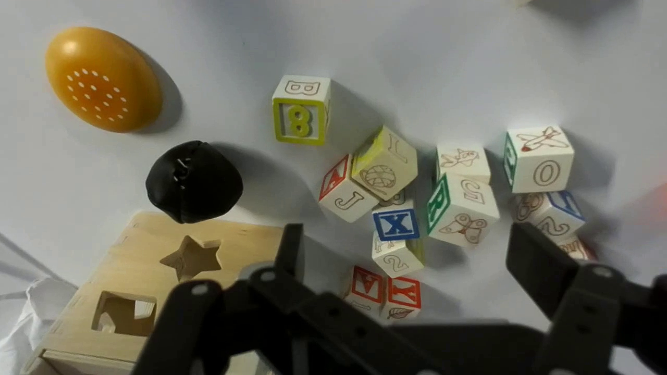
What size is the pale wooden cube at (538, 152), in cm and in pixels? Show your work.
Real size ~ 4.0 cm
Endpoints: (537, 128), (540, 191)
Size in pixels = sqrt((540 - 537)**2 + (191 - 128)**2) = 63 px
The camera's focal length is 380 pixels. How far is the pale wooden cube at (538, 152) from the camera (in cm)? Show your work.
Depth = focal length * real size / size in pixels = 380 * 4.0 / 63 = 24.1 cm
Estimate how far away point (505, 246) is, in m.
0.31
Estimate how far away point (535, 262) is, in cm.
13.8
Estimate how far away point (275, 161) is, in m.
0.29
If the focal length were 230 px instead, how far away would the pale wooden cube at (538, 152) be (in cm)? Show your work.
Depth = focal length * real size / size in pixels = 230 * 4.0 / 63 = 14.6 cm
